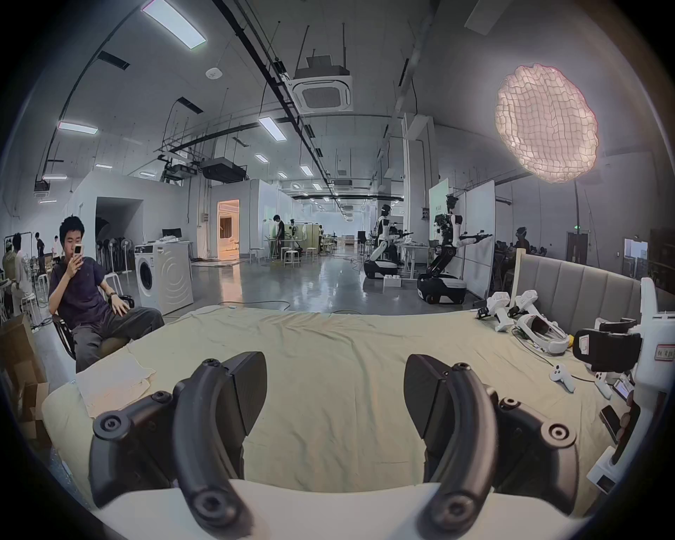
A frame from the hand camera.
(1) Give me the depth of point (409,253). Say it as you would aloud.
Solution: four hundred forty-two centimetres
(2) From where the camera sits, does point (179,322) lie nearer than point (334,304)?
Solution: yep
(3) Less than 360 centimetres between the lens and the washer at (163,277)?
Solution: yep
